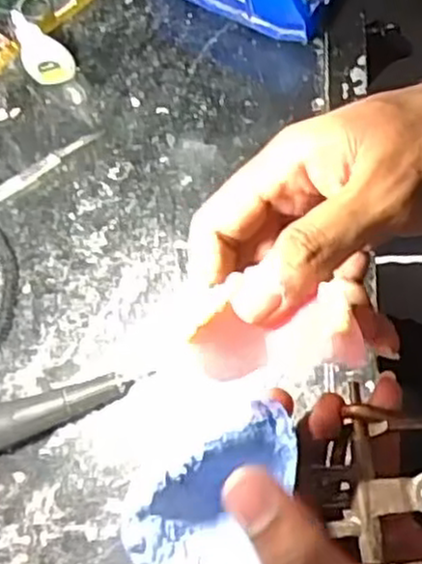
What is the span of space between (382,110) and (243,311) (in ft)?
0.281

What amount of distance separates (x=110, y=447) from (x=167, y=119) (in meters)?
0.236

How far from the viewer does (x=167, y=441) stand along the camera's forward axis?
0.507 m

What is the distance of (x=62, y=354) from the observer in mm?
529

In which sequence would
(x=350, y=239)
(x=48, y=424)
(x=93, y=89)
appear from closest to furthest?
1. (x=350, y=239)
2. (x=48, y=424)
3. (x=93, y=89)

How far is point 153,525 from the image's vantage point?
0.250 metres

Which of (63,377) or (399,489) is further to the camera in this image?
(63,377)

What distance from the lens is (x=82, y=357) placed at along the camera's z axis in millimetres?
526

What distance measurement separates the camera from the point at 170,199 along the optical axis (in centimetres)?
54.6

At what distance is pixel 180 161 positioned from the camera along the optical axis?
55.2 cm

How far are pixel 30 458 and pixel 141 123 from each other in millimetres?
244

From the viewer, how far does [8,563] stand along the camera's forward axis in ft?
1.642

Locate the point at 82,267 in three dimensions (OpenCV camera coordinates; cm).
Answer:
(-9.0, -1.3, 54.2)

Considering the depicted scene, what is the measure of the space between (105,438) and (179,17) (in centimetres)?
32.4

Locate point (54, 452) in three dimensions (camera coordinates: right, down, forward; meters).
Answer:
(-0.098, 0.106, 0.512)

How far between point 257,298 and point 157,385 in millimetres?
273

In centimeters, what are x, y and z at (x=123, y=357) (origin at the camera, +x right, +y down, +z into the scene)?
(-5.8, 4.8, 52.1)

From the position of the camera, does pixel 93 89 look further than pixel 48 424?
Yes

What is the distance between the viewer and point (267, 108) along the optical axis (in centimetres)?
55.2

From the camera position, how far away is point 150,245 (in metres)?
0.539

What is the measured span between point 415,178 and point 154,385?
0.312 m

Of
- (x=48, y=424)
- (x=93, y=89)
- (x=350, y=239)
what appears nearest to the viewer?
(x=350, y=239)

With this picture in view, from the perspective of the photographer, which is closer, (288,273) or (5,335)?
(288,273)
